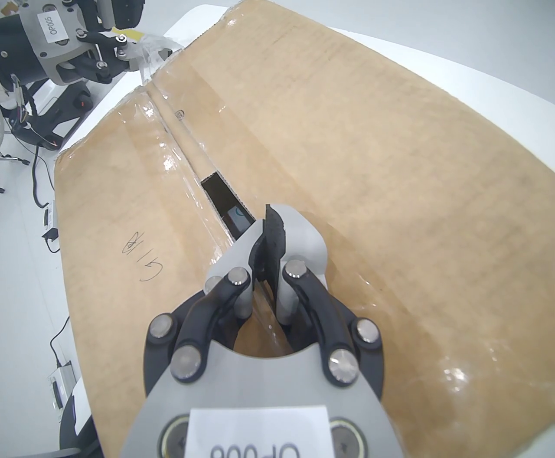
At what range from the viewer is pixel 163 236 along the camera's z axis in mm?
148

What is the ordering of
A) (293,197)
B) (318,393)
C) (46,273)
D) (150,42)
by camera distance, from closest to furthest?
(318,393), (293,197), (150,42), (46,273)

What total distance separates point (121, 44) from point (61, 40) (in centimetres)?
5.0

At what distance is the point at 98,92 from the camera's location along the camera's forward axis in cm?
174.9

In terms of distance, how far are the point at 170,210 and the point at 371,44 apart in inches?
15.85

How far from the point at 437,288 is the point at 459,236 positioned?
0.03 meters

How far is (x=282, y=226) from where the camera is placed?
0.10 m

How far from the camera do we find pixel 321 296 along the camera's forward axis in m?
0.07

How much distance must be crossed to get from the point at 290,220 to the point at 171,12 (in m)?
2.77

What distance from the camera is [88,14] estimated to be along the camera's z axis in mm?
184

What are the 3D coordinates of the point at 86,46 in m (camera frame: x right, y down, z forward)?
(-0.165, -0.162, 0.173)

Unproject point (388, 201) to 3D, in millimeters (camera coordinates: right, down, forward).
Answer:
(64, -11, 108)

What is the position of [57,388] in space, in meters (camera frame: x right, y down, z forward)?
(-1.088, 0.867, 0.974)

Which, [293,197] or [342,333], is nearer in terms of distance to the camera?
[342,333]

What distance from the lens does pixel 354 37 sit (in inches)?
12.87

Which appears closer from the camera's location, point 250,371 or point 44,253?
point 250,371

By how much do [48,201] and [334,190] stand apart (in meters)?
2.19

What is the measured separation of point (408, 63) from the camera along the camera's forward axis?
282mm

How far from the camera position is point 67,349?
106.4cm

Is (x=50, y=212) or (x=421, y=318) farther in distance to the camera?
(x=50, y=212)

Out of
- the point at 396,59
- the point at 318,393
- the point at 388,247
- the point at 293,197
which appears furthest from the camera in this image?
the point at 396,59

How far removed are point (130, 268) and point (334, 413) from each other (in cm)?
15.3

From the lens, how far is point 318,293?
7.4 cm
